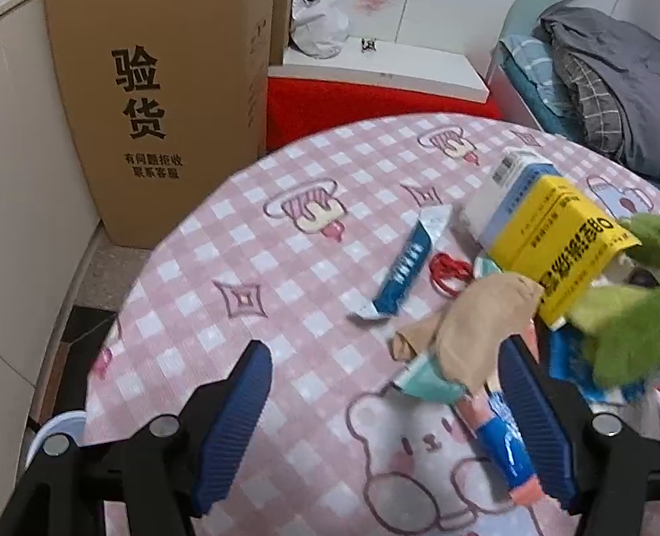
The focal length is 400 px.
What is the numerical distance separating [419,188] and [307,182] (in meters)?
0.077

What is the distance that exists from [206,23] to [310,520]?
28.65 inches

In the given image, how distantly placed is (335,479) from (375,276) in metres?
0.110

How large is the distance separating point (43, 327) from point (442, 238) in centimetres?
93.6

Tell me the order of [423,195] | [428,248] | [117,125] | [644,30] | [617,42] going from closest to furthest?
[428,248], [423,195], [117,125], [617,42], [644,30]

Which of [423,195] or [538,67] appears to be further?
[538,67]

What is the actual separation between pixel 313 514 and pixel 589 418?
0.383 feet

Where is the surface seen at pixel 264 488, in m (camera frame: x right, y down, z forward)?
(-0.029, 0.090, 0.147)

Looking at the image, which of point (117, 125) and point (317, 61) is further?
point (317, 61)

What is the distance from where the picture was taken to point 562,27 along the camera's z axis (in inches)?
38.09

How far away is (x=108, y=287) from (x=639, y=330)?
3.693 feet

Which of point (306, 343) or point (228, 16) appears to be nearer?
point (306, 343)

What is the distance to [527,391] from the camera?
8.8cm

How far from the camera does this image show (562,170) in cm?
30.9

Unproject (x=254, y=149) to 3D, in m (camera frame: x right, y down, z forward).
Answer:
(-0.182, -0.275, 0.909)

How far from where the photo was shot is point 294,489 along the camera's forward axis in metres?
0.148

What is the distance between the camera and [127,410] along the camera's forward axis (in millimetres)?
159

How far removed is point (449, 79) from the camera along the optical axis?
1.088 m

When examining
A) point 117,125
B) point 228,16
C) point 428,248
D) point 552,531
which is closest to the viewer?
point 552,531

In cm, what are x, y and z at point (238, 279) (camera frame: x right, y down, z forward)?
(-4.8, 0.6, 21.0)

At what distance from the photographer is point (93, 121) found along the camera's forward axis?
74.4 centimetres

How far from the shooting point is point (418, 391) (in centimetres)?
15.9

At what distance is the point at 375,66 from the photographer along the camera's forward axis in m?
1.087
